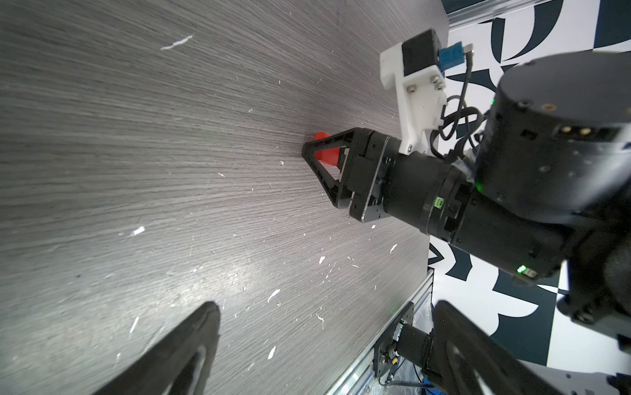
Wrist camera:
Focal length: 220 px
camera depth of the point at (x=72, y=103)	11.2 cm
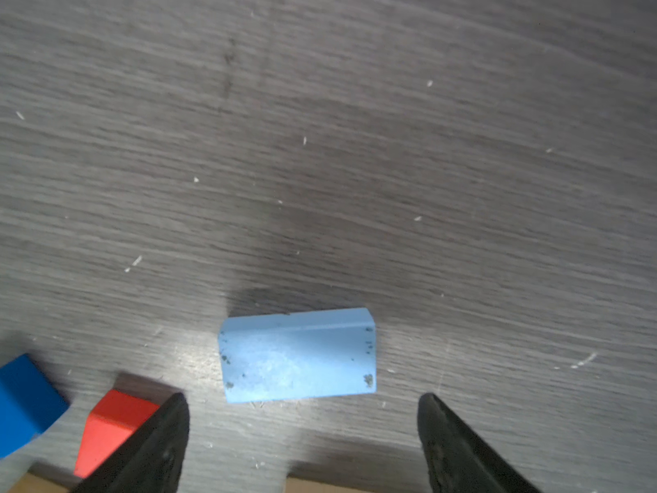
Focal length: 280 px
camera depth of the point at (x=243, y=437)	12.8 cm
